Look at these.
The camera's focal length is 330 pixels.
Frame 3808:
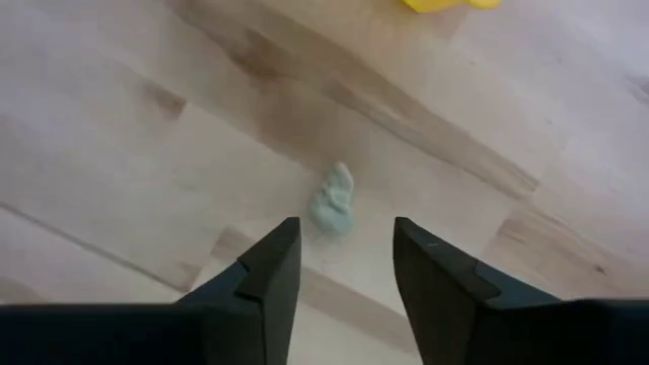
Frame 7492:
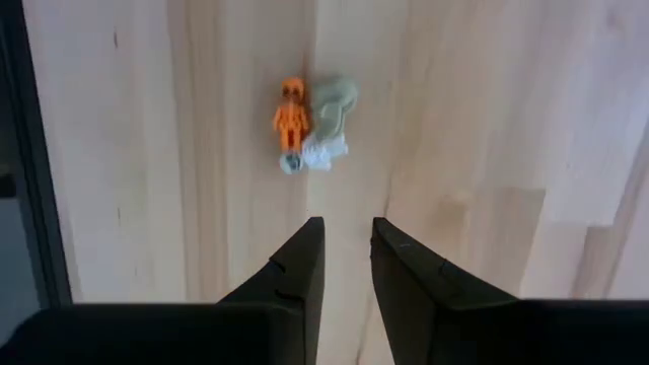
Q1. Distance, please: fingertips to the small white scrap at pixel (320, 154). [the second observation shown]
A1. approx. 6.4 cm

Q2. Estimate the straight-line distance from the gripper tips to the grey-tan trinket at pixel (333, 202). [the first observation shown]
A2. approx. 5.7 cm

